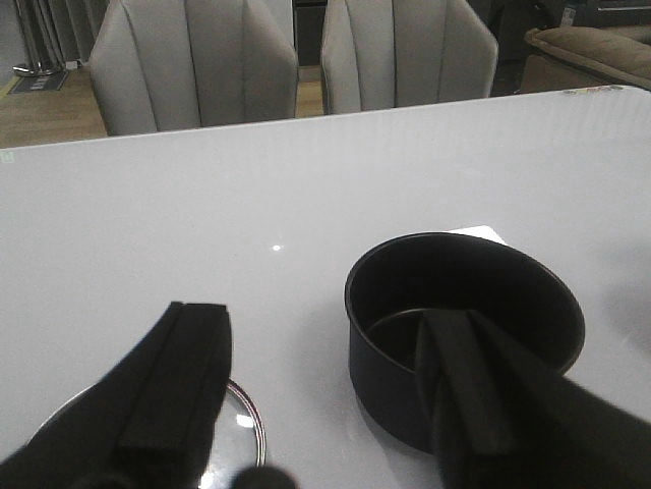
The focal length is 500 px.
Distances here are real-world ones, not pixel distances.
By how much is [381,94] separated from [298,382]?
3.555 ft

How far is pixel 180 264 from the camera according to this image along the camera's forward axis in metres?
0.55

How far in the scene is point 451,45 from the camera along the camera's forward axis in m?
1.32

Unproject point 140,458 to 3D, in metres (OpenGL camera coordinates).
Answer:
(-0.026, -0.033, -0.070)

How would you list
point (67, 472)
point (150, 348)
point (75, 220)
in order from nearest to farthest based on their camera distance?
1. point (67, 472)
2. point (150, 348)
3. point (75, 220)

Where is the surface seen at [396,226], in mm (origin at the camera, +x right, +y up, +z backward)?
(84, -6, -601)

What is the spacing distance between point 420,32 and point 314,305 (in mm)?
1050

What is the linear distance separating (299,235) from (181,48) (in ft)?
2.78

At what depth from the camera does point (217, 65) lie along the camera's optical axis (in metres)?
1.26

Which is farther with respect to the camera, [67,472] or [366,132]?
[366,132]

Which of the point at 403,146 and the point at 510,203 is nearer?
the point at 510,203

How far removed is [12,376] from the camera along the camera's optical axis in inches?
16.69

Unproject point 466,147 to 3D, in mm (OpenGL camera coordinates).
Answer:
(219, 117, -782)

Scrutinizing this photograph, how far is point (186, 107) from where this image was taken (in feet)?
4.21

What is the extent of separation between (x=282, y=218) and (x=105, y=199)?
24.3 cm

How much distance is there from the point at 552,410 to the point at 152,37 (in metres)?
1.29

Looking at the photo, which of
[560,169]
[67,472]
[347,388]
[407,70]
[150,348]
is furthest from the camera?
[407,70]

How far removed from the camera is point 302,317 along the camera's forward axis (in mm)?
472

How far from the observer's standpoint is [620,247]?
1.840 ft

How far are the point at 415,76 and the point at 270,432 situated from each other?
1167mm

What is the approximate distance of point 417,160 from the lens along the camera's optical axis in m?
0.75

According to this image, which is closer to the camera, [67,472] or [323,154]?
[67,472]

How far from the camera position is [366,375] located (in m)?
0.35
